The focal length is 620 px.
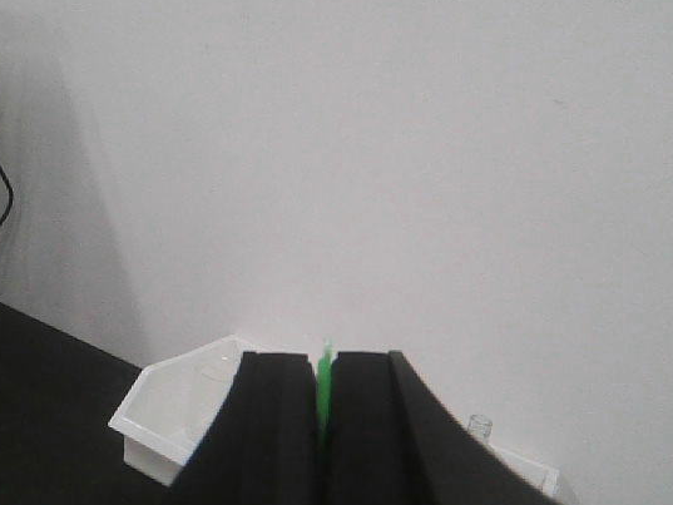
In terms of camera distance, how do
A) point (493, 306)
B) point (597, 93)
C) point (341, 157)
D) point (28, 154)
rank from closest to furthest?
point (597, 93), point (493, 306), point (341, 157), point (28, 154)

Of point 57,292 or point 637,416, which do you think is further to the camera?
point 57,292

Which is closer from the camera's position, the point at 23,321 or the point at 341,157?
the point at 341,157

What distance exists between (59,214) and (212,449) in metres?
1.082

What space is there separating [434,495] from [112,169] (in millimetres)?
1015

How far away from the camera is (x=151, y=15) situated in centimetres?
94.0

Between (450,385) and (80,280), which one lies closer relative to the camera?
(450,385)

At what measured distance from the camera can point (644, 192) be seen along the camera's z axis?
0.681 metres

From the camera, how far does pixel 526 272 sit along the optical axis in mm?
742

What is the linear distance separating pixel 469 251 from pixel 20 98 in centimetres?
82.9

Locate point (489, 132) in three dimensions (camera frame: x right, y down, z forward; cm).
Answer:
(18.2, -14.4, 74.3)

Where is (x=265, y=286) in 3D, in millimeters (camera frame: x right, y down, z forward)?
(-104, 50, 900)

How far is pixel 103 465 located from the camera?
73.6 cm

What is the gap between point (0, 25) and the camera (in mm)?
1082

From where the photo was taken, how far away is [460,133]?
757 millimetres

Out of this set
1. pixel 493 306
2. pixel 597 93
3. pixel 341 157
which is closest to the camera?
pixel 597 93

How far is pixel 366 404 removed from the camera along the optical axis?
3.99 inches

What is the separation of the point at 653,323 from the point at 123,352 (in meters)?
0.781

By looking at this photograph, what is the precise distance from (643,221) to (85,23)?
0.873 meters

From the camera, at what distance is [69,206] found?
3.451 feet

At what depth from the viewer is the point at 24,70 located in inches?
42.02

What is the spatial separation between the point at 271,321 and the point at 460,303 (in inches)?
11.05

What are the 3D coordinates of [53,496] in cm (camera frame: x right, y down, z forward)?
(-30.2, 26.1, 66.7)
